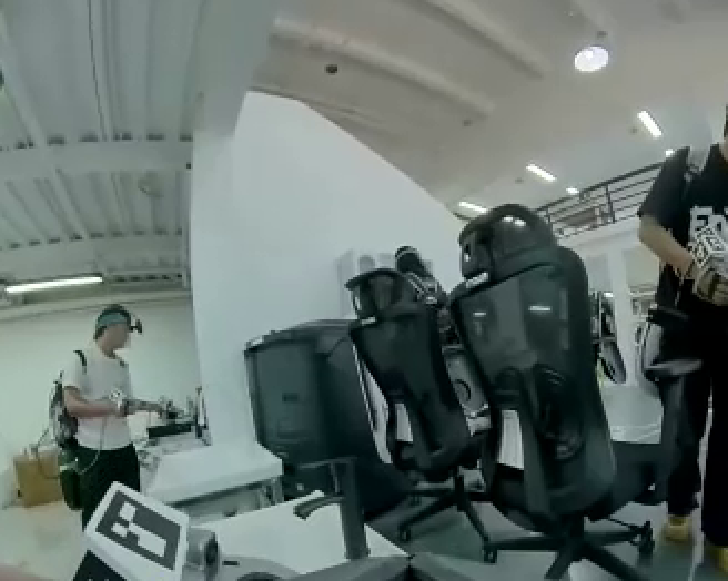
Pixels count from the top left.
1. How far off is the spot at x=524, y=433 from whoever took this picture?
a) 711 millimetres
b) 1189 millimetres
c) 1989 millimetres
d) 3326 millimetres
a
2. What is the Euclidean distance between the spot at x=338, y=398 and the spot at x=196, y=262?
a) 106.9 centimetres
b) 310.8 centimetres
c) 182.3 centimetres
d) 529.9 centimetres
a
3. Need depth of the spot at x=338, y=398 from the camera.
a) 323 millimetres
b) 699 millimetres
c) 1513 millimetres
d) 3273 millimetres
c
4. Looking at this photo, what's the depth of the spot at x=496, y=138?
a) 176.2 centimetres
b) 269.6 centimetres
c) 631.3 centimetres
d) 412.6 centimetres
c
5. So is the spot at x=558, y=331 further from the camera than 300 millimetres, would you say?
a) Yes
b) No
a
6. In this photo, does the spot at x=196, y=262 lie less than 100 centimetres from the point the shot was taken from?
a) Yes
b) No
b
